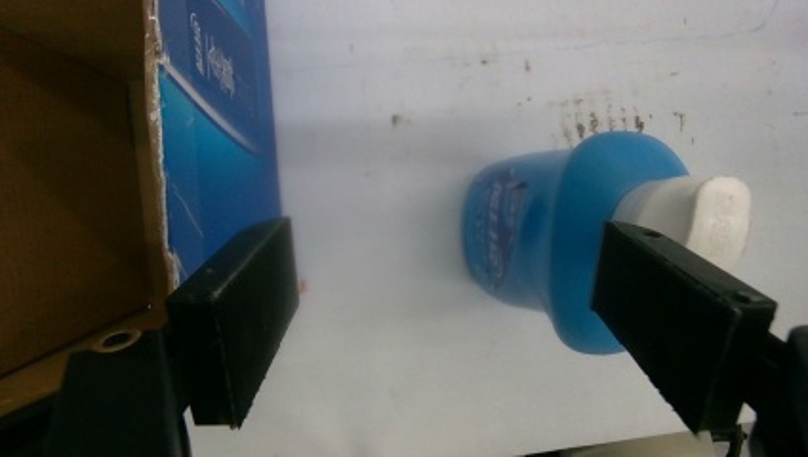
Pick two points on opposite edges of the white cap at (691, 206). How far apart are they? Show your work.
Physical span ≈ 3.0 cm
Opposite edges: (644, 184), (746, 231)
Span in the image = sqrt((746 - 644)^2 + (231 - 184)^2) = 112 px
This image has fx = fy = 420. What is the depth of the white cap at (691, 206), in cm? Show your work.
Depth = focal length * physical span / span in the image = 420 * 3.0 / 112 = 11.2 cm
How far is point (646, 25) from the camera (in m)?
0.30
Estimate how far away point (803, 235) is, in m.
0.32
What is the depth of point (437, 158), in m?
0.30
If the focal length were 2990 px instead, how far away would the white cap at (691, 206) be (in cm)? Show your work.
Depth = focal length * physical span / span in the image = 2990 * 3.0 / 112 = 80.1 cm
